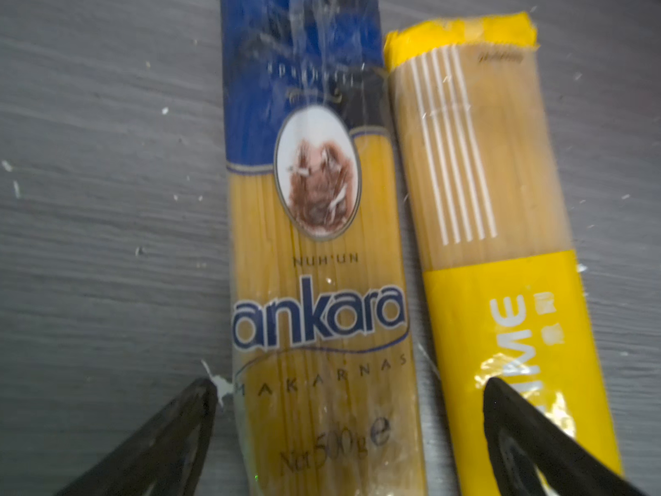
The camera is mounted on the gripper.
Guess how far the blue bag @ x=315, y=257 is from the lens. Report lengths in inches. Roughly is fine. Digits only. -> 5
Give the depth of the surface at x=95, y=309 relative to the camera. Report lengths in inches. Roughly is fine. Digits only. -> 5
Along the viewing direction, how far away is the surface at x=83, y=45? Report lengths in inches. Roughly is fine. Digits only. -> 6
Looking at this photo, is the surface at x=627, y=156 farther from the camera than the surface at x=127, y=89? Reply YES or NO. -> YES.
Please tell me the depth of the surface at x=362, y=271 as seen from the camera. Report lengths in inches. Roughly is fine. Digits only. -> 5
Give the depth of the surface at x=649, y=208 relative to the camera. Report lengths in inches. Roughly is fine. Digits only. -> 7
